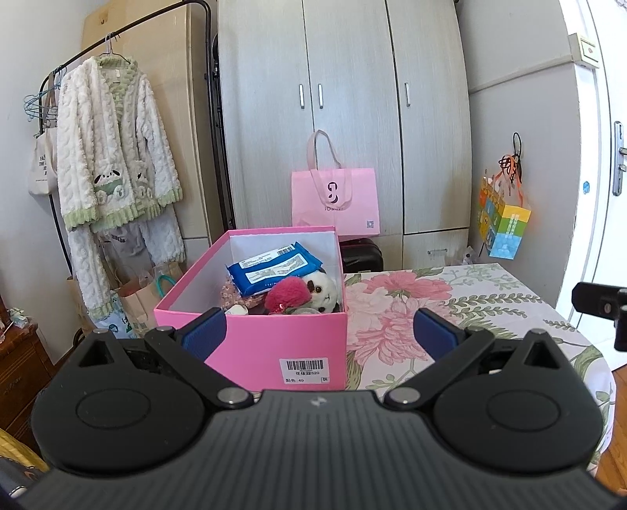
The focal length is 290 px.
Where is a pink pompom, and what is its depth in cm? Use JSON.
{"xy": [290, 293], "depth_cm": 37.0}
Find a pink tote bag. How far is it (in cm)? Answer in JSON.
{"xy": [340, 197], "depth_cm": 105.6}
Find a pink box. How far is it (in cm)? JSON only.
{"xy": [249, 356], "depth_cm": 28.0}
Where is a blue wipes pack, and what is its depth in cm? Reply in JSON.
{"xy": [255, 275], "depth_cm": 41.1}
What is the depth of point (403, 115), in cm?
107.3
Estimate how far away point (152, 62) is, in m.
1.01
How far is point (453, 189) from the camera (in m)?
1.18
